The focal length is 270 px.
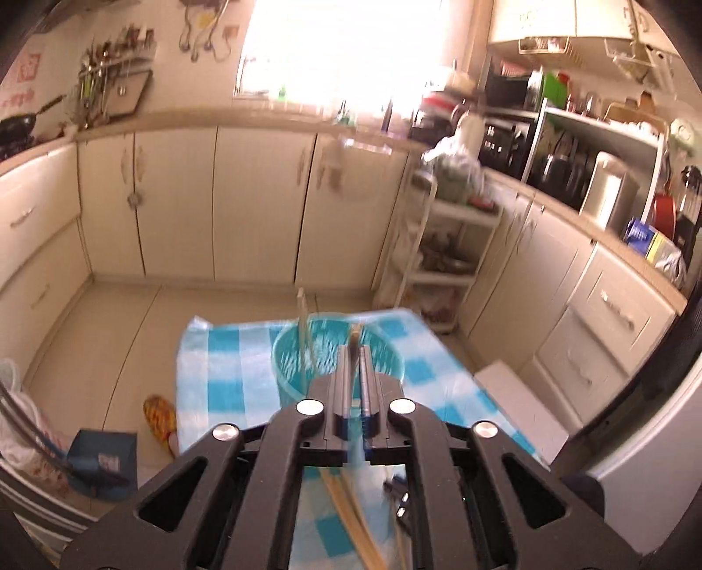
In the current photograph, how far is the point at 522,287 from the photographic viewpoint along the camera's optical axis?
849mm

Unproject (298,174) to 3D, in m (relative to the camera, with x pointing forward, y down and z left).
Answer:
(0.938, -0.413, 0.188)

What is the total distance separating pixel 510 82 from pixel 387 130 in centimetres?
81.6

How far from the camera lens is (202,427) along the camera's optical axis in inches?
11.47

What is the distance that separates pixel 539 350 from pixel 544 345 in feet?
0.098

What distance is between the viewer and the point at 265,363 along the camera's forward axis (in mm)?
414

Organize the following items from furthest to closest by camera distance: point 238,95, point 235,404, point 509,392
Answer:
1. point 238,95
2. point 509,392
3. point 235,404

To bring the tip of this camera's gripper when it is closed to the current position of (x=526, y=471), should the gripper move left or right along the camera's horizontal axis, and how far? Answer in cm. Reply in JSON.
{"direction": "right", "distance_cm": 4.3}

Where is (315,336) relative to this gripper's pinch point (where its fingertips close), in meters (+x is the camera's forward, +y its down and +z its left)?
(0.185, 0.026, 0.040)

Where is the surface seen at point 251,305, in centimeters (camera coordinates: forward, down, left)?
(114.4, 8.9, 43.4)

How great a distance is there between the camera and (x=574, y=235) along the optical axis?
62.0 centimetres

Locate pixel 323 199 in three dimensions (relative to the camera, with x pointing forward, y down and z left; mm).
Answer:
(1012, -335, 101)

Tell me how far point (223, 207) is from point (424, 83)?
1.286m

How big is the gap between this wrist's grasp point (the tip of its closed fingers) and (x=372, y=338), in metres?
0.180

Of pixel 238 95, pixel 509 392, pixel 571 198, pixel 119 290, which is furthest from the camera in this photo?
pixel 238 95

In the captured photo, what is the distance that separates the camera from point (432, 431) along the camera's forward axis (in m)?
0.063

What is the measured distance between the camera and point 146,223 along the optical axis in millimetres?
882

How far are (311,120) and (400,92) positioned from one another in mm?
878

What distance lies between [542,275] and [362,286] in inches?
32.19

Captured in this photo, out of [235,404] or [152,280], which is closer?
[235,404]

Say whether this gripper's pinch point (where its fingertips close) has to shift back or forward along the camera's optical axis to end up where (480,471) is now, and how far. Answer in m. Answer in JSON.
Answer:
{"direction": "back", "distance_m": 0.081}

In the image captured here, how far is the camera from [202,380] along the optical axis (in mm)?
351

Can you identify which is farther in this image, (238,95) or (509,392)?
(238,95)

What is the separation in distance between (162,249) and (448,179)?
3.860ft

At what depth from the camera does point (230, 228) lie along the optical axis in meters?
1.001

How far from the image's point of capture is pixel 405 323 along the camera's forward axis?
57.4cm

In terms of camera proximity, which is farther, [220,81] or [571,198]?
[220,81]
